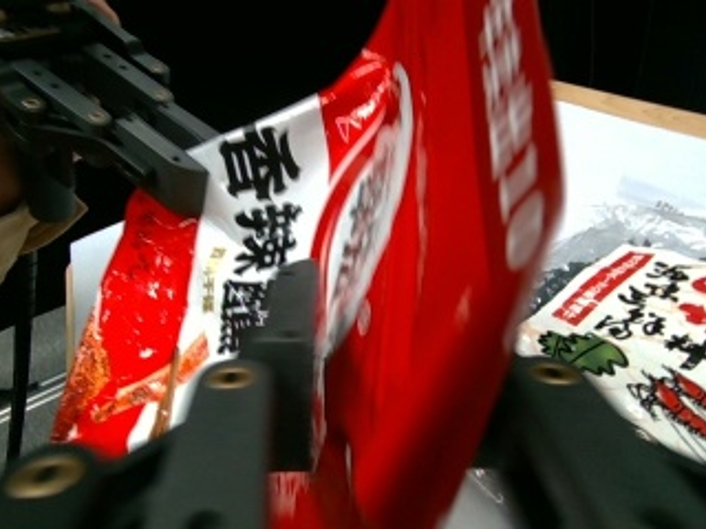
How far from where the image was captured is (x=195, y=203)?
17.5 centimetres

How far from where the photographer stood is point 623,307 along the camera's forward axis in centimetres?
24.6

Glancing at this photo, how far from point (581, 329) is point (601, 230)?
98 mm

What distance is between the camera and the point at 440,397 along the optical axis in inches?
2.67

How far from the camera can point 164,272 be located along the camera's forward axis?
0.571 ft

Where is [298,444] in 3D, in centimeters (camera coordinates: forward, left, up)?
(8.3, 1.0, -3.2)

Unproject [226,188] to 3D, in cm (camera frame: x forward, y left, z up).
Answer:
(17.4, 4.7, 2.8)

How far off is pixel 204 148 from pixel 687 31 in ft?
5.180

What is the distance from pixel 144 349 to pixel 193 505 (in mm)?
125

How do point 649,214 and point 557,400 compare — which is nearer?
point 557,400

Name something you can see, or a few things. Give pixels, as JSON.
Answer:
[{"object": "packet", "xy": [431, 221]}]

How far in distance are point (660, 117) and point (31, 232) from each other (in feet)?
1.754

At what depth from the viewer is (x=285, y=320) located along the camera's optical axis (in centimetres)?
8.7

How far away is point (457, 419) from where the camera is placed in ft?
0.227

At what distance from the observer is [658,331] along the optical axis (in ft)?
0.756

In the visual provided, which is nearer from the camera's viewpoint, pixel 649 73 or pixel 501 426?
pixel 501 426

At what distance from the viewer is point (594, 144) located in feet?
1.396

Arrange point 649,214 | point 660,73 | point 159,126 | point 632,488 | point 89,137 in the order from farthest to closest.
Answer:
point 660,73 → point 649,214 → point 159,126 → point 89,137 → point 632,488
